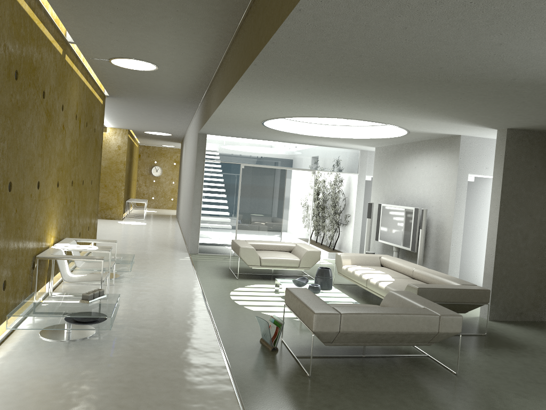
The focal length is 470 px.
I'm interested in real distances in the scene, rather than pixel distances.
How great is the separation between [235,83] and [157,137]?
598 inches

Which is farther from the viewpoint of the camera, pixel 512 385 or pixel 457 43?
pixel 512 385

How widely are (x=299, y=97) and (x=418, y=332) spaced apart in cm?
288

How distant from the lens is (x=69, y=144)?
6751mm

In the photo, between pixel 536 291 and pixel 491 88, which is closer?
pixel 491 88

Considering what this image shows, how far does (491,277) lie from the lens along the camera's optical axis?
666 centimetres

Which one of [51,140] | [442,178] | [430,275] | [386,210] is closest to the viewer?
[51,140]

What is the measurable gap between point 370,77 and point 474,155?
13.5ft

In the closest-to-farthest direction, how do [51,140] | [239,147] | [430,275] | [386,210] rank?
[51,140] < [430,275] < [386,210] < [239,147]

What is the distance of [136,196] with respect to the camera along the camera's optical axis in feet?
81.5

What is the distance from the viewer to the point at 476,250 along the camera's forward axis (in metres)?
7.95

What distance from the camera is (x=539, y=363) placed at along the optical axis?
500 cm

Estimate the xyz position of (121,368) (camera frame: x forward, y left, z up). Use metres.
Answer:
(4.03, 1.29, -1.39)

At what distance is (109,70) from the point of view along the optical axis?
25.0ft

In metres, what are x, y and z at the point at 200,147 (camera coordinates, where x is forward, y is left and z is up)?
(10.58, 1.62, 1.28)

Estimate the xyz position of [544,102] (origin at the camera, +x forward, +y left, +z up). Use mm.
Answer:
(4772, -2737, 1036)

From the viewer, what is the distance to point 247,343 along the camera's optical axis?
4901 mm

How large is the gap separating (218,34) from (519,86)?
3147 mm

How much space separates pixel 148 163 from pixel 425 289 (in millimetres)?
21216

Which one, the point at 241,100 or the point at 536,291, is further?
the point at 536,291

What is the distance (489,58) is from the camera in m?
3.48

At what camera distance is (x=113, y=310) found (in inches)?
183

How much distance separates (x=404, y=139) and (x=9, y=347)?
277 inches
